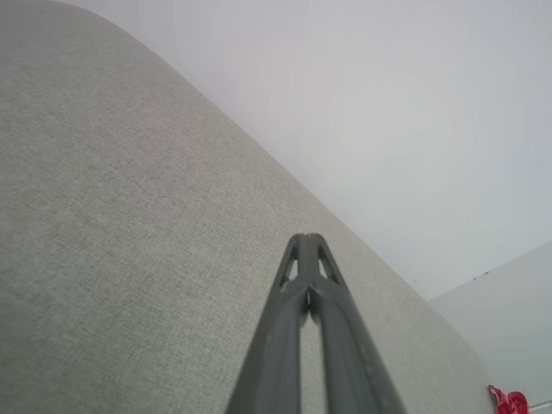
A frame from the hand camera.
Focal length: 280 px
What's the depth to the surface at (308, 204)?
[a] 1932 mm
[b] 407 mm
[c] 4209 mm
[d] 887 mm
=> [b] 407 mm
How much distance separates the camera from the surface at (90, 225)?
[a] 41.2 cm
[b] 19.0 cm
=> [b] 19.0 cm
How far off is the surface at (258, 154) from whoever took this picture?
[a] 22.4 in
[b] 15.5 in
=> [b] 15.5 in
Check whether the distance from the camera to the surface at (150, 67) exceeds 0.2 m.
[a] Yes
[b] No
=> [a] Yes
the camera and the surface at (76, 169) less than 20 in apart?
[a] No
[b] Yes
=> [b] Yes
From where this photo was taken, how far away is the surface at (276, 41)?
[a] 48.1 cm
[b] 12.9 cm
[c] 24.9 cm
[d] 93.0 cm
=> [a] 48.1 cm
